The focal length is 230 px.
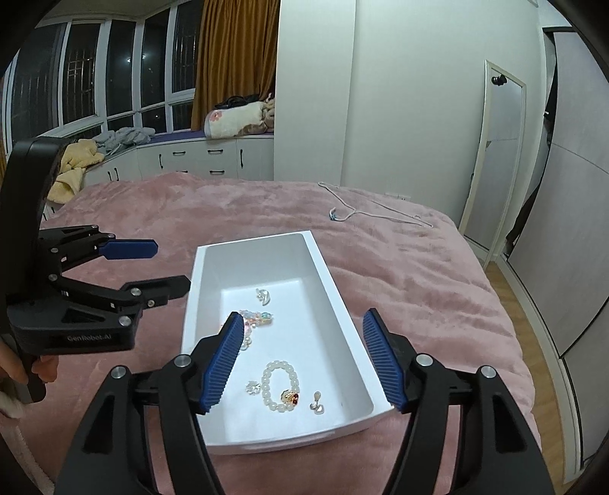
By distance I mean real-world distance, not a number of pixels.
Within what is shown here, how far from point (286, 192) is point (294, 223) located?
7.59 inches

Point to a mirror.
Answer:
(491, 160)

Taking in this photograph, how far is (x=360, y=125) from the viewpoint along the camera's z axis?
3.565 ft

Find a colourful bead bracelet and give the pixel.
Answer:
(259, 318)

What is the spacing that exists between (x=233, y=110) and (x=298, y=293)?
1504 mm

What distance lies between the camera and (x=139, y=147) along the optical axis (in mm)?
1549

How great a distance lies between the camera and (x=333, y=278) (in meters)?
0.415

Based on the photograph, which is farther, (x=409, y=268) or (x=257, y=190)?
(x=257, y=190)

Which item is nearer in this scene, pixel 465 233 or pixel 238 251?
pixel 238 251

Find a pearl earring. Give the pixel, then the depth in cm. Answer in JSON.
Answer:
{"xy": [317, 404], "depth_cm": 24.7}

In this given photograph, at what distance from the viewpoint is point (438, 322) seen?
1.068 ft

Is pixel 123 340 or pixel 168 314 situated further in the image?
pixel 168 314

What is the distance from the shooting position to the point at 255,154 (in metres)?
1.516

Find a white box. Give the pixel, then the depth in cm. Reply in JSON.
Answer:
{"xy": [316, 259], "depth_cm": 31.9}

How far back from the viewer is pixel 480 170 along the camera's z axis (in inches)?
41.55

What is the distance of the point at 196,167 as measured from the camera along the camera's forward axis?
1.632 meters

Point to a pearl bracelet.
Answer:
[279,387]

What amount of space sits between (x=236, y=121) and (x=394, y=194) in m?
1.141

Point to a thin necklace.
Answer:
(354, 211)

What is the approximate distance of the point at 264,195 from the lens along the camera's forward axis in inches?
27.00

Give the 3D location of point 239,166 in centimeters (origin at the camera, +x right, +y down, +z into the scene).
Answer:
(-47.2, -63.6, 159.4)

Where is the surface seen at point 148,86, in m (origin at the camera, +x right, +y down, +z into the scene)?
(-1.824, -1.948, 1.739)

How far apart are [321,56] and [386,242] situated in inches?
39.95
